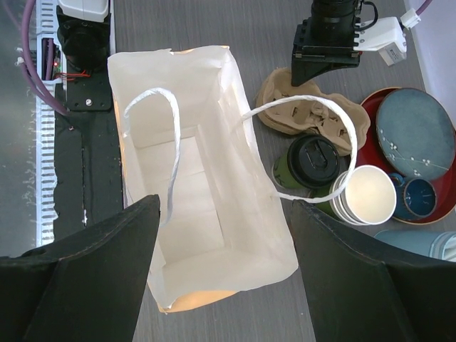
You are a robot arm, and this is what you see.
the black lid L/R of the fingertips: right
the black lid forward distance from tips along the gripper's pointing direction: 7.7 inches
